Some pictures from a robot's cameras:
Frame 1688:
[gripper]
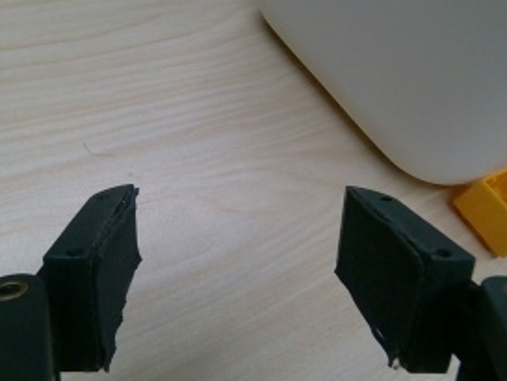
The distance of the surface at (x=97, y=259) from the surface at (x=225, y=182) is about 11.3 centimeters.
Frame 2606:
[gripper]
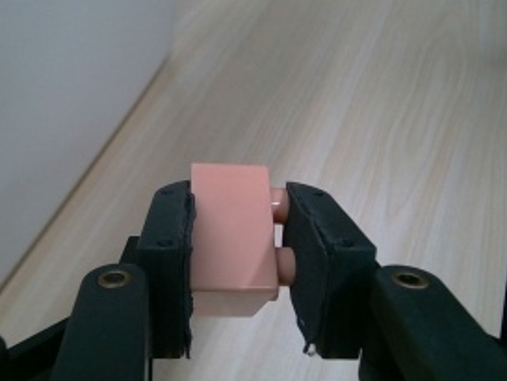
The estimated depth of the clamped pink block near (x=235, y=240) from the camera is 9.7 centimeters.
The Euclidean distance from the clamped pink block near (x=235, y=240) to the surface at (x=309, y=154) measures 14.6 centimeters.
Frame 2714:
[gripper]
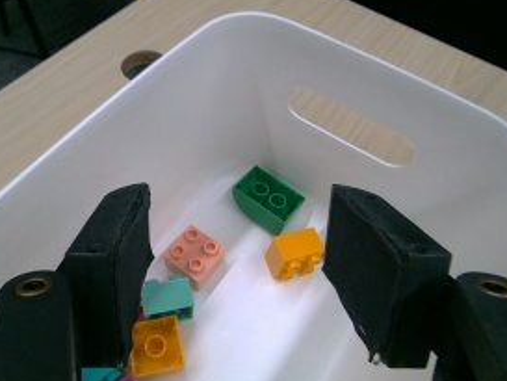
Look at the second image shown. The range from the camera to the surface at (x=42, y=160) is 14.1 centimeters.
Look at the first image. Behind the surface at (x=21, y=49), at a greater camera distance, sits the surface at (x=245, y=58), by 3.6 centimeters.
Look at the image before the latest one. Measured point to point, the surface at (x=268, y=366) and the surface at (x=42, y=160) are 12.6 centimeters apart.
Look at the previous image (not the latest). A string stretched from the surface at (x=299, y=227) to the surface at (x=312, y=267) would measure 1.2 centimeters.
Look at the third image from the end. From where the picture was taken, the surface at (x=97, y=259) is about 6.7 centimeters away.
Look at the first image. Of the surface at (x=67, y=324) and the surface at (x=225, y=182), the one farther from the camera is the surface at (x=225, y=182).
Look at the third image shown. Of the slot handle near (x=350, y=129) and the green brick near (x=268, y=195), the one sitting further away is the slot handle.
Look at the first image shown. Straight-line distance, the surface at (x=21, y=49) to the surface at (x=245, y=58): 11.9 centimeters.
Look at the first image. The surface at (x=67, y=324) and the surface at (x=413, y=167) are 16.7 centimeters apart.
